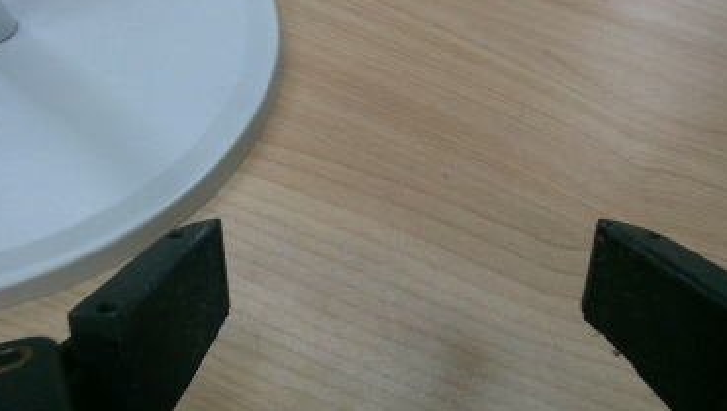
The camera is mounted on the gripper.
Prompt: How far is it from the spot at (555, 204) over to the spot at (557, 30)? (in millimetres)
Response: Around 99 millimetres.

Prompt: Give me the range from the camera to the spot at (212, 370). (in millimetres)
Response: It's roughly 111 millimetres from the lens.

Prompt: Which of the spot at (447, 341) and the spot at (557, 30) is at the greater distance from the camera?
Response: It would be the spot at (557, 30).

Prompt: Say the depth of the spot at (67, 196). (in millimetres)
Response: I'd estimate 123 millimetres.

